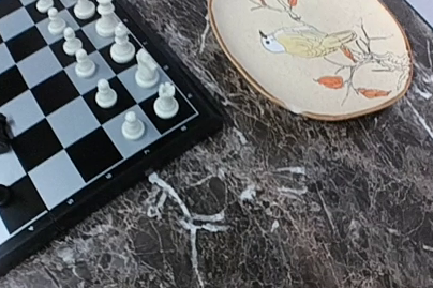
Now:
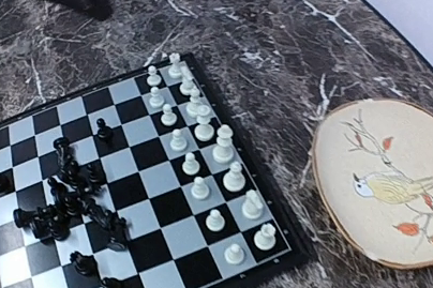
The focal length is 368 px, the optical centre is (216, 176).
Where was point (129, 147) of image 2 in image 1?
[3, 42]
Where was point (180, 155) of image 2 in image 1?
[60, 38]
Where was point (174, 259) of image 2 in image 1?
[65, 148]
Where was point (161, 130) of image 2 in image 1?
[37, 17]
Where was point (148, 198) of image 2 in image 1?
[28, 88]
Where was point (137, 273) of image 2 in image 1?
[26, 173]
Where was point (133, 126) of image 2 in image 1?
[7, 21]
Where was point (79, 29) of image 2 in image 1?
out of view
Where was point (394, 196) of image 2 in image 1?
[310, 50]
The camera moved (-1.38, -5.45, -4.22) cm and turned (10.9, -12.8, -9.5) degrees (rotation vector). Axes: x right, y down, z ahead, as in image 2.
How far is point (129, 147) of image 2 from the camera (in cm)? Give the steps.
Same point in image 1: (3, 42)
Lens distortion: too large to triangulate
Depth ≈ 36.3 cm
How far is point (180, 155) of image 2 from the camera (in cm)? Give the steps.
Same point in image 1: (60, 38)
Lens distortion: too large to triangulate
Depth ≈ 35.8 cm
